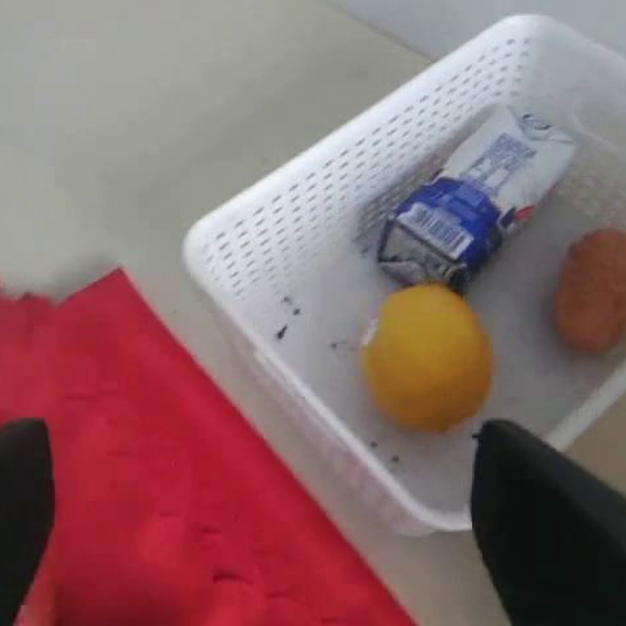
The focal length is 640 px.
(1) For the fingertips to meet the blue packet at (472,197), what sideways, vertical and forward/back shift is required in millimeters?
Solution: right: 99, up: 8, forward: 186
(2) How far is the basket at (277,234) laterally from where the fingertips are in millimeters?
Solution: right: 10
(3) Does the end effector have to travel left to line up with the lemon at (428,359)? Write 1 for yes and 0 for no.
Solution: 0
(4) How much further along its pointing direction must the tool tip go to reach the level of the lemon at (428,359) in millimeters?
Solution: 131
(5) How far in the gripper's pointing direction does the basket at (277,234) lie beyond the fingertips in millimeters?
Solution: 175
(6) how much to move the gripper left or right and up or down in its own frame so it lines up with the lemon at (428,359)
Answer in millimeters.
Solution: right: 69, down: 46
